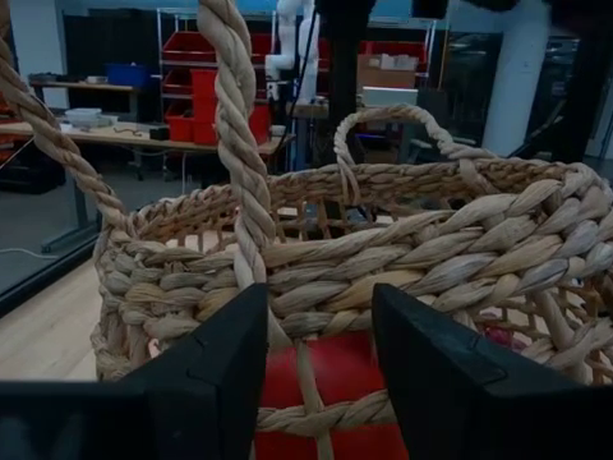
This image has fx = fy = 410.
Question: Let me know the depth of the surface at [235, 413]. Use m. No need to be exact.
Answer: approximately 0.07 meters

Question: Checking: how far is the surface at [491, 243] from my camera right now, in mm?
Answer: approximately 130 millimeters

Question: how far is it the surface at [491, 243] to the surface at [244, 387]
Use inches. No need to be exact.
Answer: approximately 4 inches

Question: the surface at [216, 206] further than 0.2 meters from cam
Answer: yes

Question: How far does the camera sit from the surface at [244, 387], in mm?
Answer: approximately 74 millimeters

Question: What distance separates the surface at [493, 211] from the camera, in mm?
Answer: approximately 134 millimeters

